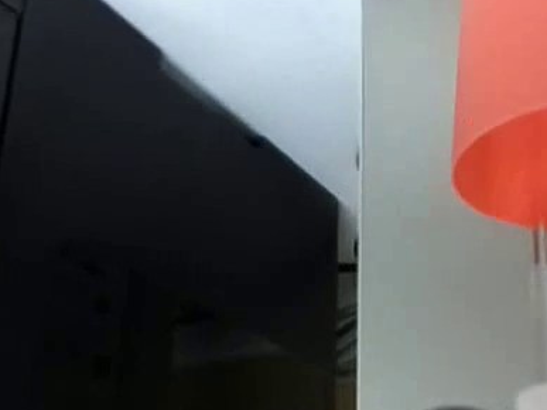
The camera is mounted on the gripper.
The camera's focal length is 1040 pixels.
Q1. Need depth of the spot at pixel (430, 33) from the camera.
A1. Its depth is about 416 millimeters.

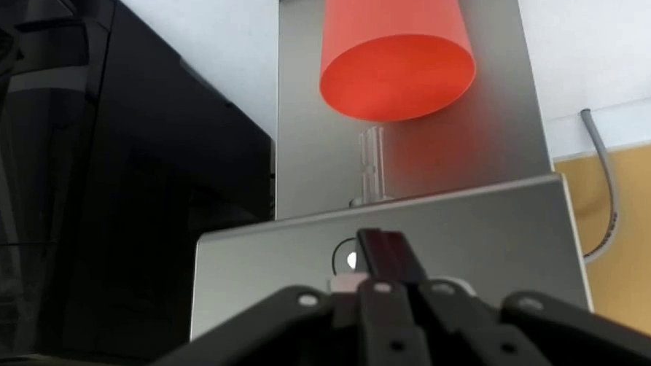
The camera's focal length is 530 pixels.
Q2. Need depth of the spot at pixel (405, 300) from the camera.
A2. Its depth is about 123 millimeters.

